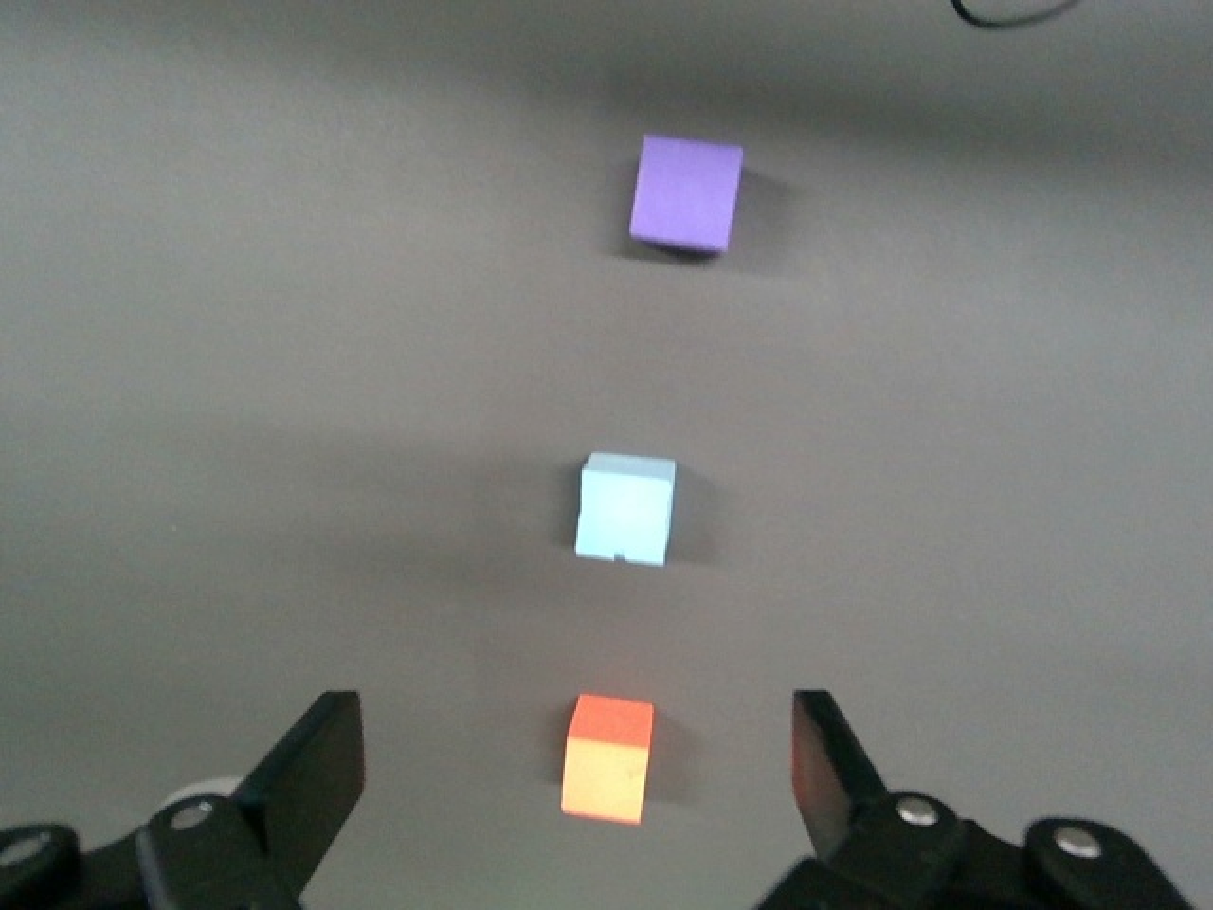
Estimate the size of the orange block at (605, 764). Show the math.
Real span ≈ 8.7 cm
Opposite edges: (599, 817), (614, 699)
Span in pixels = √((614 − 599)² + (817 − 699)²) = 119 px
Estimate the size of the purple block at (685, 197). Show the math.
Real span ≈ 6.3 cm
Opposite edges: (677, 248), (694, 141)
Span in pixels = √((694 − 677)² + (248 − 141)²) = 108 px
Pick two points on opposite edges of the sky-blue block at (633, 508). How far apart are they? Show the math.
Real span ≈ 6.0 cm
Opposite edges: (581, 504), (672, 512)
Span in pixels = √((672 − 581)² + (512 − 504)²) = 91 px
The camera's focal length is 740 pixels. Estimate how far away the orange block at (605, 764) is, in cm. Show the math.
Depth = focal length × real span / span in pixels = 740 × 8.7 / 119 = 54.1 cm
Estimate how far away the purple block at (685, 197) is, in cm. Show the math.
Depth = focal length × real span / span in pixels = 740 × 6.3 / 108 = 43.2 cm
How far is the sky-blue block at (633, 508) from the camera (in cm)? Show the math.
Depth = focal length × real span / span in pixels = 740 × 6.0 / 91 = 48.8 cm
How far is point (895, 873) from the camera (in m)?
0.09
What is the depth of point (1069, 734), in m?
0.55
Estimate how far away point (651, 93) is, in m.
0.49
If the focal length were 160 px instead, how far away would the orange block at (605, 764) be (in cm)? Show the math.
Depth = focal length × real span / span in pixels = 160 × 8.7 / 119 = 11.7 cm
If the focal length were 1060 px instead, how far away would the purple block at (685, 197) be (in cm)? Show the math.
Depth = focal length × real span / span in pixels = 1060 × 6.3 / 108 = 61.8 cm
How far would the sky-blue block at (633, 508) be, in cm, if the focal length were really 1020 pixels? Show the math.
Depth = focal length × real span / span in pixels = 1020 × 6.0 / 91 = 67.3 cm
